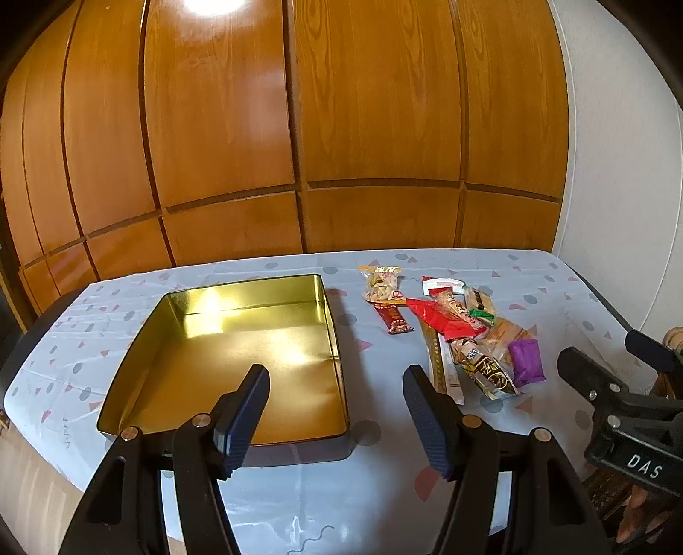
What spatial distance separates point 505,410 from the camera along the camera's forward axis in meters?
0.237

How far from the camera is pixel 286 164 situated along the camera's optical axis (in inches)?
20.20

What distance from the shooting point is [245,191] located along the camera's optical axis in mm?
544

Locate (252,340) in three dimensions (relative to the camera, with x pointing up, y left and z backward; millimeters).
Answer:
(-62, 120, -363)

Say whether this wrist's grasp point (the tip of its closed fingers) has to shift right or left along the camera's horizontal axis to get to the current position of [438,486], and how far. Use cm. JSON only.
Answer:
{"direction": "right", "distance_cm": 9.5}

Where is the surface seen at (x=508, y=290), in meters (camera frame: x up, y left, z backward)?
(0.015, -0.346, -0.443)

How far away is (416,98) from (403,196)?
0.782 feet

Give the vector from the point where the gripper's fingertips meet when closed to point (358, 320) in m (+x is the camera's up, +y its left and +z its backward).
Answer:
(0.000, -0.035, -0.266)

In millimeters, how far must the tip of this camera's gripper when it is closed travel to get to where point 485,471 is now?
91

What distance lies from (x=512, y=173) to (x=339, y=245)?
501mm

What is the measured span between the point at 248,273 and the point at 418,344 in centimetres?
37.3

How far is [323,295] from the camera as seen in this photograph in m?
0.376

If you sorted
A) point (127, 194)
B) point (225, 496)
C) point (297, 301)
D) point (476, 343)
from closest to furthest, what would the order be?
point (225, 496) < point (476, 343) < point (297, 301) < point (127, 194)

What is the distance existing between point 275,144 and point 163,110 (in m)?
0.312

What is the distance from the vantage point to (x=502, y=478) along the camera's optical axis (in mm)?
172

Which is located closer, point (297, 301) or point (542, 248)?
point (297, 301)

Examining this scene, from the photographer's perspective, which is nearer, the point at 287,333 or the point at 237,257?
the point at 287,333

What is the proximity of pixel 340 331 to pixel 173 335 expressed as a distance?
0.896 ft

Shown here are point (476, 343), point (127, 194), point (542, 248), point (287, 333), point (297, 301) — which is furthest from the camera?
point (542, 248)

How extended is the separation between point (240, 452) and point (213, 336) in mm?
336

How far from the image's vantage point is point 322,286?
379mm

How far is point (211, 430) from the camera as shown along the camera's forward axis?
69 millimetres

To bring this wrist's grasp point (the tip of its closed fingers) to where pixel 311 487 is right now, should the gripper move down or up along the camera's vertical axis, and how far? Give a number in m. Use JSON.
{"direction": "down", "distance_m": 0.138}

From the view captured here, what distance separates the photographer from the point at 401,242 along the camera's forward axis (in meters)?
0.621

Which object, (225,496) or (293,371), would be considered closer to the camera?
(225,496)

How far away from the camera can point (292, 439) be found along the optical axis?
0.782 ft

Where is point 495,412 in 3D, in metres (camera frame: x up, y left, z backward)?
(-0.130, -0.182, -0.239)
